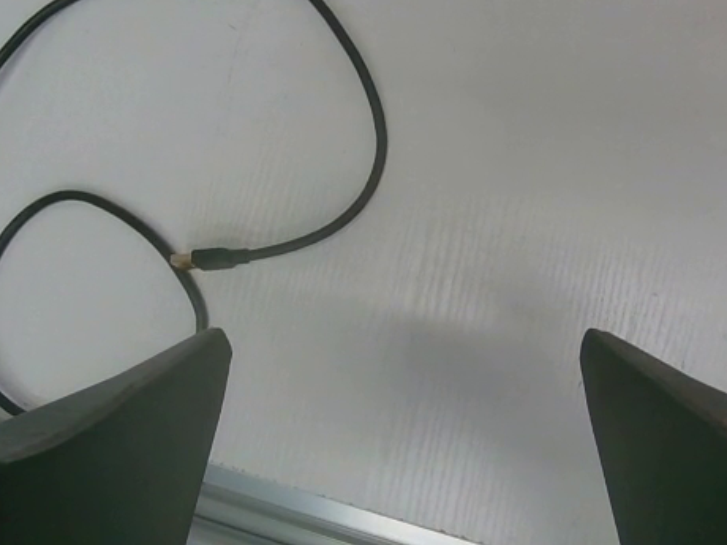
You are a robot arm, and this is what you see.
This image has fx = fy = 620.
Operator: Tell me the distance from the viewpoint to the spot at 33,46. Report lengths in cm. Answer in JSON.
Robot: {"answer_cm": 35.5}
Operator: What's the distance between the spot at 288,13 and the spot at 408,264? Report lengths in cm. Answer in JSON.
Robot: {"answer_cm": 14.5}
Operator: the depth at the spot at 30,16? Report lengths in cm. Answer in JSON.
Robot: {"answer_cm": 35.7}
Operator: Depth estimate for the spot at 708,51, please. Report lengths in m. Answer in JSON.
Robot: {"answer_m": 0.276}
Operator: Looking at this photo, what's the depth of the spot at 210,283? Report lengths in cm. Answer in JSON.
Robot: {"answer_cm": 32.6}
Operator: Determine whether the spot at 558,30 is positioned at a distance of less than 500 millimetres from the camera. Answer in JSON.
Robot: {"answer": true}
